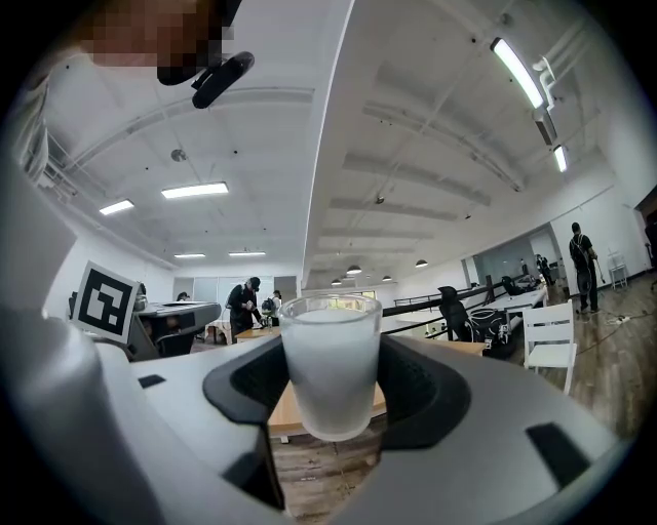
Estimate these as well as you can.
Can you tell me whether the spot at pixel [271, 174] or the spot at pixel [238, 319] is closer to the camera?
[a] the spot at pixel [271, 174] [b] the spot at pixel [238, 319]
b
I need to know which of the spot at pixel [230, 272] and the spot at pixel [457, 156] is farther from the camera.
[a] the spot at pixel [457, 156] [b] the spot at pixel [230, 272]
b
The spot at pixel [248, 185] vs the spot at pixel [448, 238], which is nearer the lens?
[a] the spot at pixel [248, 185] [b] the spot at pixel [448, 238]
a
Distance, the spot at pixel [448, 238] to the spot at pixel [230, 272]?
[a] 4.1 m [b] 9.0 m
b
